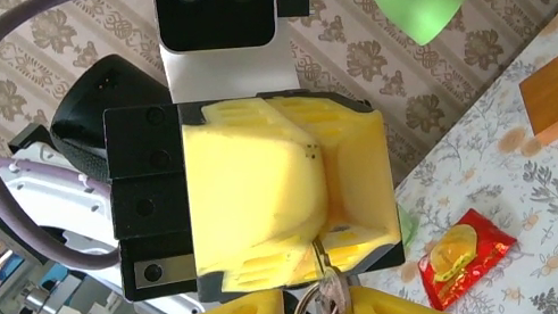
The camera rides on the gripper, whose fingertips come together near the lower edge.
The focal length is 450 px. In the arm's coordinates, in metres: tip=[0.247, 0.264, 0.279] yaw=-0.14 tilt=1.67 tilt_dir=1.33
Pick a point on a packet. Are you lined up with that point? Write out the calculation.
Packet: at (467, 257)
Going straight down, the gripper lands at: (314, 308)
Error right in the picture ≈ -0.030 m, after correcting for the viewing angle (in raw pixels, the point is right of the landing spot)
Error up in the picture ≈ 0.310 m
Picture right, in the arm's axes = (cos(yaw), sin(yaw)) = (cos(-0.14), sin(-0.14)) = (0.990, -0.140)
Picture up, in the arm's axes = (-sin(yaw), cos(yaw)) = (0.140, 0.990)
Move = error right × picture right + error up × picture up = -0.030 × (0.990, -0.140) + 0.310 × (0.140, 0.990) = (0.014, 0.311) m
Target = tip + move = (0.247, 0.264) + (0.014, 0.311) = (0.261, 0.575) m
Distance to move = √(0.014² + 0.311²) = 0.311 m
Lined up (within 0.02 m)? 0.311 ≥ 0.02, so no
